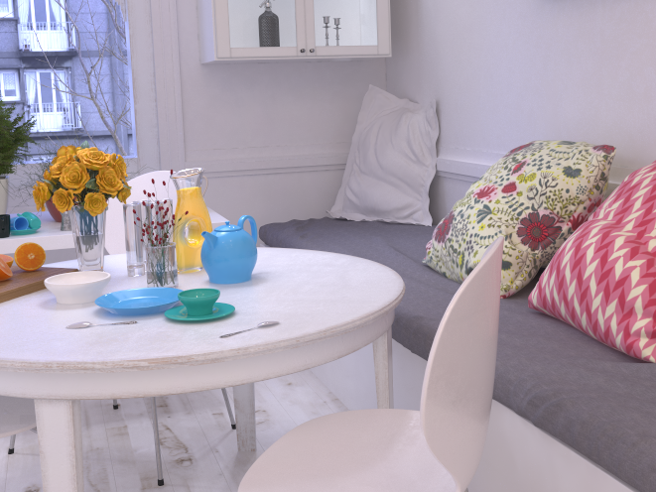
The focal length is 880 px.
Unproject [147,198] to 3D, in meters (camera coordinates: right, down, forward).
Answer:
(-0.60, -0.16, 2.97)

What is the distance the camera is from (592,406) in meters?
1.65

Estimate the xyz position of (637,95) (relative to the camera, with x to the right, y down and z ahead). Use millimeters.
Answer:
(913, -443, 2550)

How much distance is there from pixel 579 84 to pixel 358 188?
1471 millimetres

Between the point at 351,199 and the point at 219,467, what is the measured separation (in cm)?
179

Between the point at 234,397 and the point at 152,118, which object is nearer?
the point at 234,397

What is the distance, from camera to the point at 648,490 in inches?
57.7

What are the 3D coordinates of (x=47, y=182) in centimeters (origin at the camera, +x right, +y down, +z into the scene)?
(-70, -16, 221)

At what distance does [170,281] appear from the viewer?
6.93 feet

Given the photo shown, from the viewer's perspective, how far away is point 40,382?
5.30 feet

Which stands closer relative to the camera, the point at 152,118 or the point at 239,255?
the point at 239,255

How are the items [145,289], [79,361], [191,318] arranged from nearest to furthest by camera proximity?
[79,361] < [191,318] < [145,289]

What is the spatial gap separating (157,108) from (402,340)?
2228 millimetres

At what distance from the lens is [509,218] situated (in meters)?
2.56

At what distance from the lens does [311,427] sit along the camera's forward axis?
1.72 metres

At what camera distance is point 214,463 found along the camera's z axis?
266 cm

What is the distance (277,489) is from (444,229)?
146 centimetres

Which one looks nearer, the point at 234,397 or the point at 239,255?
the point at 239,255

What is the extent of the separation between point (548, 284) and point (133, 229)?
3.48 ft

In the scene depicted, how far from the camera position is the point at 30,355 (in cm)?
162

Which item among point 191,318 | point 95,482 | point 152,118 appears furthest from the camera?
point 152,118

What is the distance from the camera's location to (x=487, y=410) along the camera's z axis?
56.0 inches

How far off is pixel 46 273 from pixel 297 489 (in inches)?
42.6
